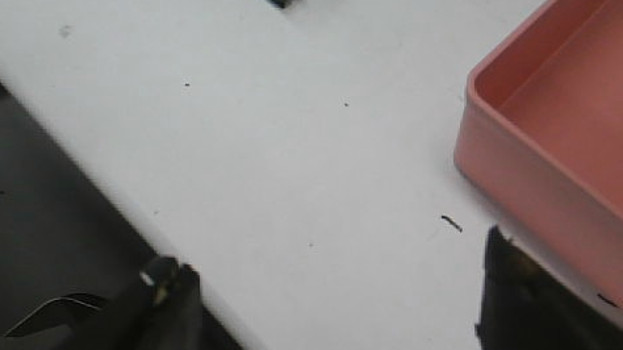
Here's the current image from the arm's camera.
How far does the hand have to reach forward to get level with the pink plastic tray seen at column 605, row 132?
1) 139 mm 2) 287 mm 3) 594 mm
2)
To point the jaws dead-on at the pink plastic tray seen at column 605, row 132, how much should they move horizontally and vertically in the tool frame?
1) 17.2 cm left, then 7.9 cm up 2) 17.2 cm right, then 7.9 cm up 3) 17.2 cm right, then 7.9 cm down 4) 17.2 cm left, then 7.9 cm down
3)
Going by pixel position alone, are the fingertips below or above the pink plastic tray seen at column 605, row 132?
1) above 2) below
2)
